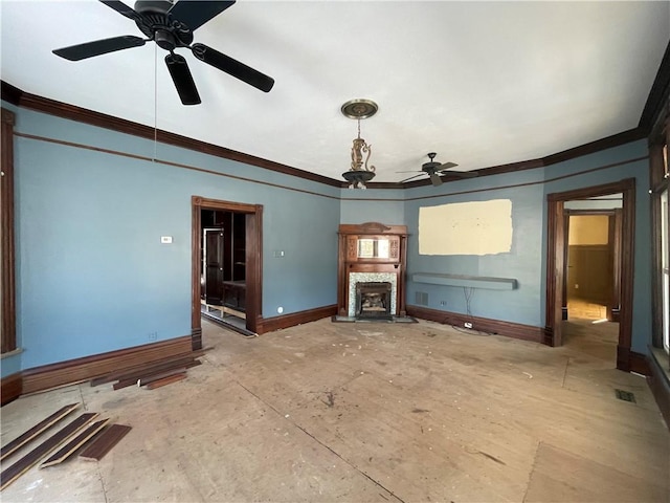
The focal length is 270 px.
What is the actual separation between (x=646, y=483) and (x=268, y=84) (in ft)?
11.7

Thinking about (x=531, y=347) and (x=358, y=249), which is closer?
(x=531, y=347)

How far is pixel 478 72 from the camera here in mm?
2189

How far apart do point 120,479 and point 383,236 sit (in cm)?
512

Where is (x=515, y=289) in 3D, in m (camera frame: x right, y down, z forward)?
(3.08, 0.65, 4.63)

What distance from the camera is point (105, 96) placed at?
2.67 metres

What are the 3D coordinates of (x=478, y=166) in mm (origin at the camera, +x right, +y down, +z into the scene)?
(2518, -1493, 4758)

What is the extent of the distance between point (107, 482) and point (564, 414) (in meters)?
3.55

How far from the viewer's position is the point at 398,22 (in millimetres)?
1726

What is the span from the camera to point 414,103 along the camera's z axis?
2.66 metres

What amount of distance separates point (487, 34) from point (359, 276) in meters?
4.52

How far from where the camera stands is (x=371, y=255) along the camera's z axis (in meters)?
5.90

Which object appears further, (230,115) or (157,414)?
(230,115)

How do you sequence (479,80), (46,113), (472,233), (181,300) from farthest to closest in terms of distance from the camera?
1. (472,233)
2. (181,300)
3. (46,113)
4. (479,80)

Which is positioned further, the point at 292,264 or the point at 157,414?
the point at 292,264

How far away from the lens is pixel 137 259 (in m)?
3.35

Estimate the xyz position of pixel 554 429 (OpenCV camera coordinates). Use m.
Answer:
(1.80, 1.46, 2.24)

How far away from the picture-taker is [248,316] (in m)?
4.78

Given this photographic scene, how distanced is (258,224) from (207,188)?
96cm

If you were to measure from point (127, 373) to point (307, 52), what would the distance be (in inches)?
146

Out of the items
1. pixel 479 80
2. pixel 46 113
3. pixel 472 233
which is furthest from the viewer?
pixel 472 233

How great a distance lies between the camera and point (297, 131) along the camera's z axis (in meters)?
3.40

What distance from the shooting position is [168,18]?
4.60ft
